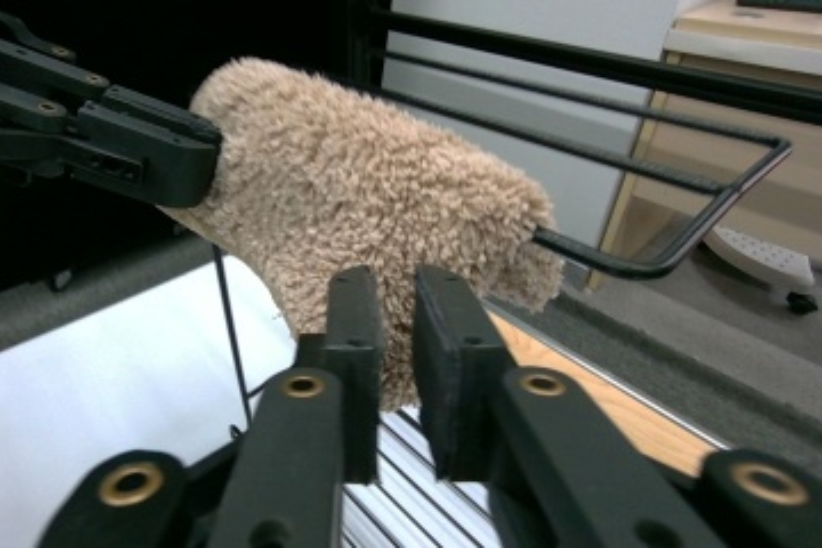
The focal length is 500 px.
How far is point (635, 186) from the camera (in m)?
1.261
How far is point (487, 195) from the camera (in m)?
0.142
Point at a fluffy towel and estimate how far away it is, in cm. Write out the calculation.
Location: (352, 188)
Edges: (280, 305), (432, 126)
Apparent size = sqrt((432 - 280)^2 + (305 - 126)^2) = 235 px
Actual size: about 7.5 cm
Depth = focal length * actual size / apparent size = 500 * 7.5 / 235 = 16.0 cm
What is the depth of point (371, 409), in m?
0.077
